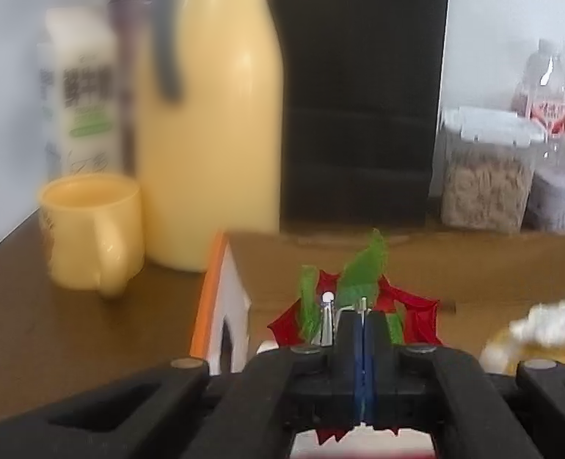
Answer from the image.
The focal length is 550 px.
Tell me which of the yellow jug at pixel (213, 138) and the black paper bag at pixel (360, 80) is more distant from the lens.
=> The black paper bag.
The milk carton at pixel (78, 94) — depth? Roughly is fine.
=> It's about 21 inches away.
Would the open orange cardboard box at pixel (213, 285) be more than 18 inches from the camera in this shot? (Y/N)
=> N
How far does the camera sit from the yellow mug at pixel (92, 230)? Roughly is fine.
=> It's roughly 17 inches from the lens.
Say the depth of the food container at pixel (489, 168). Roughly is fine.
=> 23 inches or so.
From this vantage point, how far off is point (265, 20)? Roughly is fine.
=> About 18 inches.
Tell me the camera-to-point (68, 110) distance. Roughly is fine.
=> Looks like 21 inches.
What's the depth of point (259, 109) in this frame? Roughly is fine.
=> I'd say 19 inches.
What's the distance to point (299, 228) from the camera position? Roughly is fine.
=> Maybe 24 inches.
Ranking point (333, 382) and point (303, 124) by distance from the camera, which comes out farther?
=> Point (303, 124) lies farther out.
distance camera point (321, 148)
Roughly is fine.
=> Approximately 24 inches.
